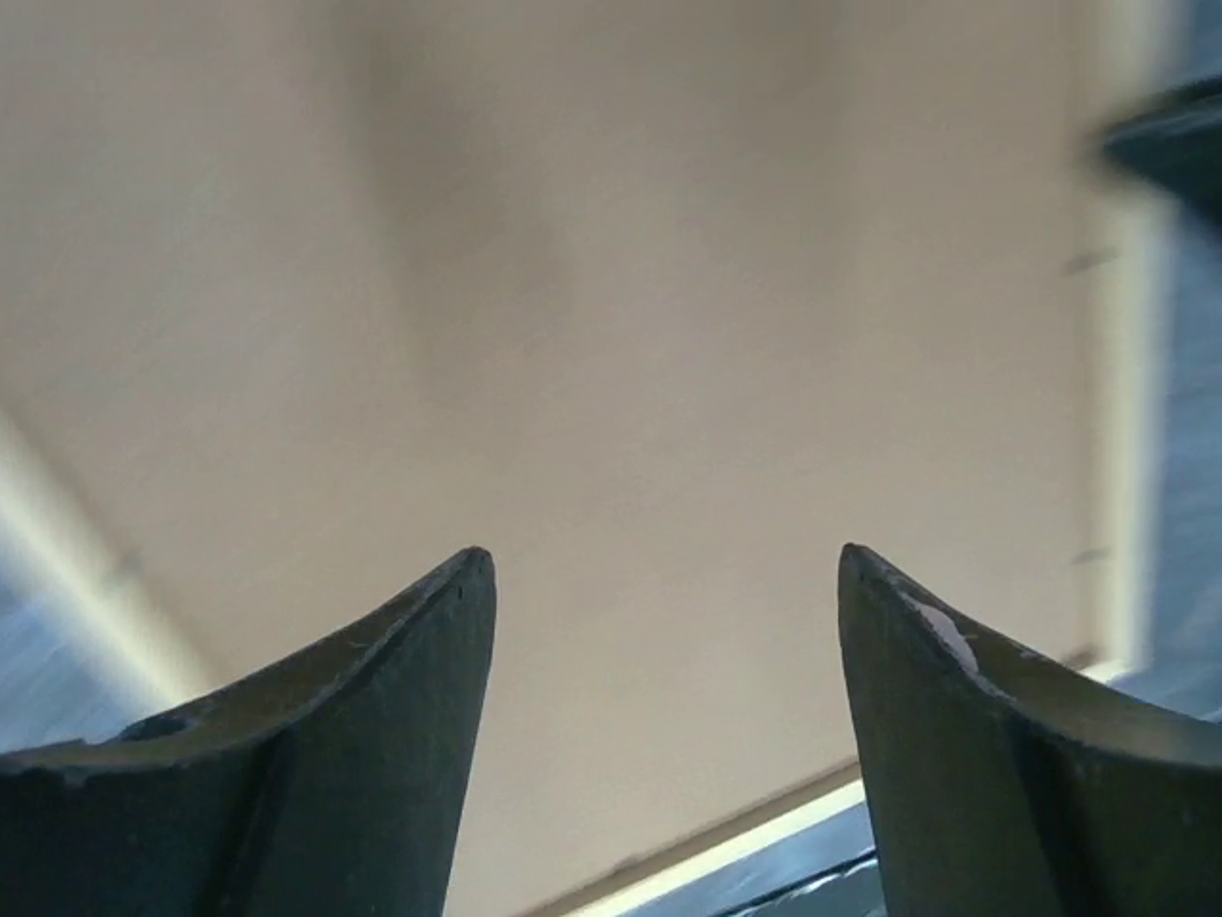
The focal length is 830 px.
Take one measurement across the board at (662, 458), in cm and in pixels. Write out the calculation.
True size: about 34.1 cm
Endpoints: (42, 458), (1089, 458)
Size in pixels = 1089 - 42 = 1047 px
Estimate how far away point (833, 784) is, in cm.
36.5
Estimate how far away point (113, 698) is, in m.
0.24
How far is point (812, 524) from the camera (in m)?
0.29
